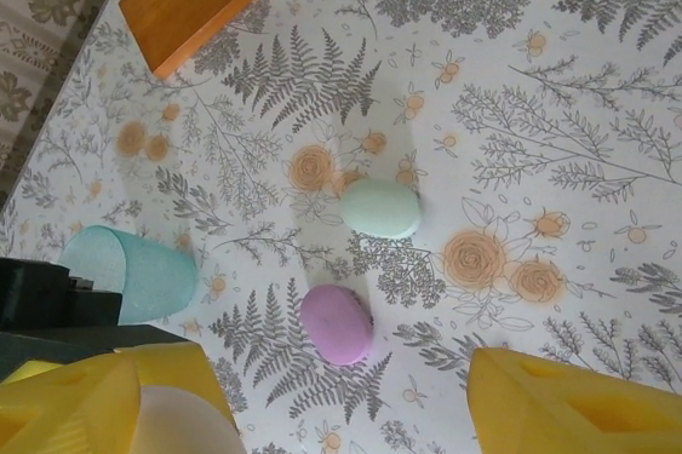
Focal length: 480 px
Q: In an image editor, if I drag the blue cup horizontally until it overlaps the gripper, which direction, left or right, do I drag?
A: right
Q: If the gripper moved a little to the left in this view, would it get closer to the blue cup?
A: yes
